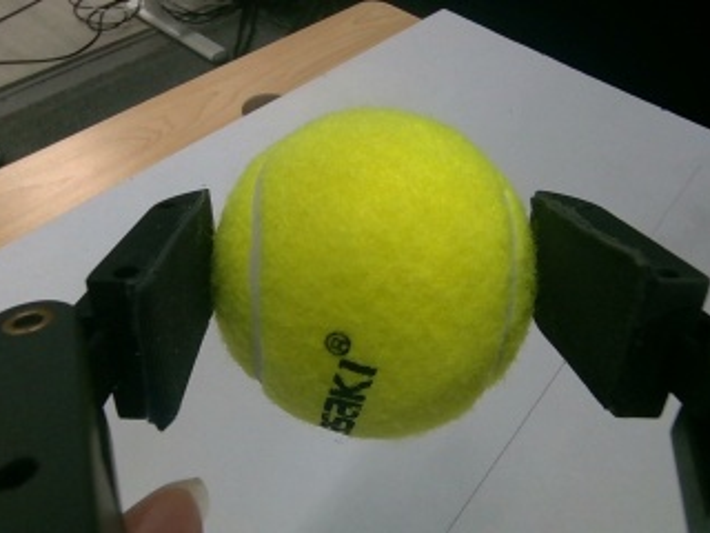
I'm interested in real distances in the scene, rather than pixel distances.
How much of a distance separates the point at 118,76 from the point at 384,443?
1.70 metres

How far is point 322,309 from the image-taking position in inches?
3.41

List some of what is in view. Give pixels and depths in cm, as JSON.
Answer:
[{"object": "yellow tennis ball", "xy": [373, 272], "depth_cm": 8.4}]

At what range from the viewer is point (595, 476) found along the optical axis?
24.2cm

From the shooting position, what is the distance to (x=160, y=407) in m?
0.08

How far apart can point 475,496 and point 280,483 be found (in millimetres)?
93

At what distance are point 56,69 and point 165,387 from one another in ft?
6.13

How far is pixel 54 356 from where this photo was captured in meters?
0.07

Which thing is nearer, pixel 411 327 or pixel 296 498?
pixel 411 327

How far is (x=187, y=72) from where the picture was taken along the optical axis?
1.60 meters

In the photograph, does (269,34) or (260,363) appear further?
(269,34)

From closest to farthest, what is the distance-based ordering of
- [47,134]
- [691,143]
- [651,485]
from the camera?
[651,485] → [691,143] → [47,134]

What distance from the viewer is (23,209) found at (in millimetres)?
342

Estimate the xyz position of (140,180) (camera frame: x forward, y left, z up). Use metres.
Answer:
(0.339, 0.154, 0.061)

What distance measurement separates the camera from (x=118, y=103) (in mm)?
1466

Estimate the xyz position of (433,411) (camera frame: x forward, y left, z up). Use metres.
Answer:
(0.096, -0.016, -0.029)

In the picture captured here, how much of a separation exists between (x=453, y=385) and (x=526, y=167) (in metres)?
0.33

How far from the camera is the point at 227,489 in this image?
218 millimetres
